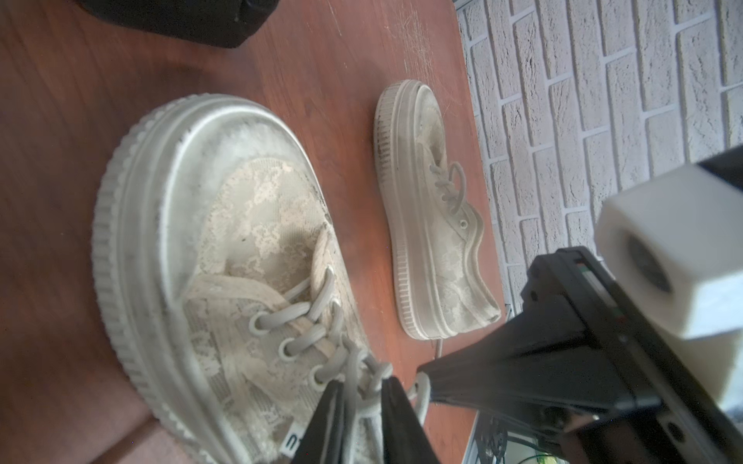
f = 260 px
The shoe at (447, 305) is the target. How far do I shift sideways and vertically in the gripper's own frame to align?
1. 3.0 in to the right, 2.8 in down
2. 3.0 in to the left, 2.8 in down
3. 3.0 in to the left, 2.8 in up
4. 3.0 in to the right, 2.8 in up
1.
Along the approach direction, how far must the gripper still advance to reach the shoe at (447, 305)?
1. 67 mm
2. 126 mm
2.
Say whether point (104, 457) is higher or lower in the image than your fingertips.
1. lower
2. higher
1.
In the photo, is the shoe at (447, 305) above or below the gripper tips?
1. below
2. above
2.
